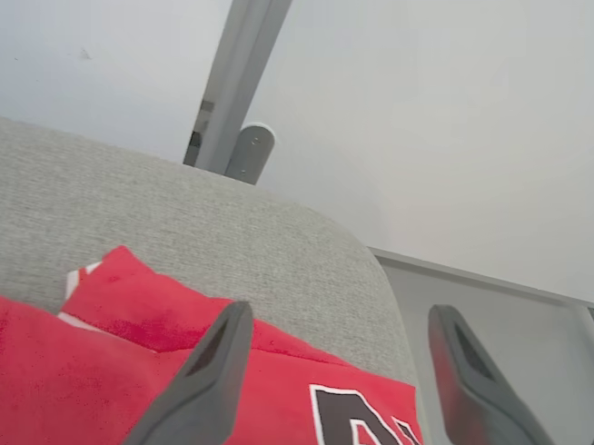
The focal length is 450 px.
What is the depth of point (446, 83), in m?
0.526
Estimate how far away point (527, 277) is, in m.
0.861
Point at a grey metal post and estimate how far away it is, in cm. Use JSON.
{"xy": [248, 48], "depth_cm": 44.6}
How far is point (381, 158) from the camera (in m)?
0.603
